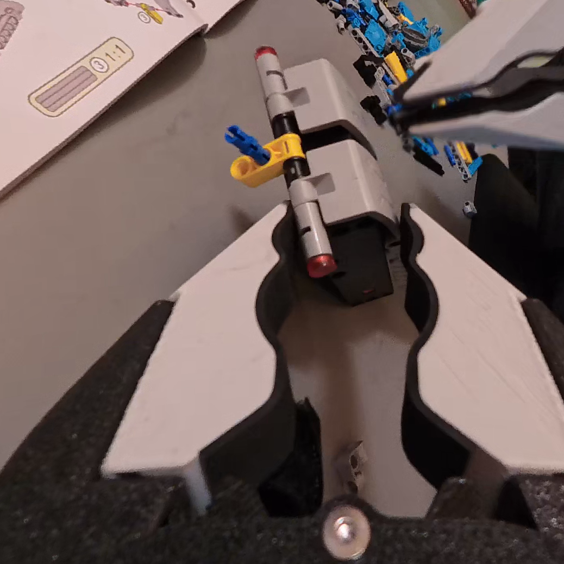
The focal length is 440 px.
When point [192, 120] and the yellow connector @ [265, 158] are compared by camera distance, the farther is point [192, 120].
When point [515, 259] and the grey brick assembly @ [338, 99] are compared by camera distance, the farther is point [515, 259].
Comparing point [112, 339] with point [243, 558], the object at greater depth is point [112, 339].
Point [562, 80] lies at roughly 134 millimetres from the camera.
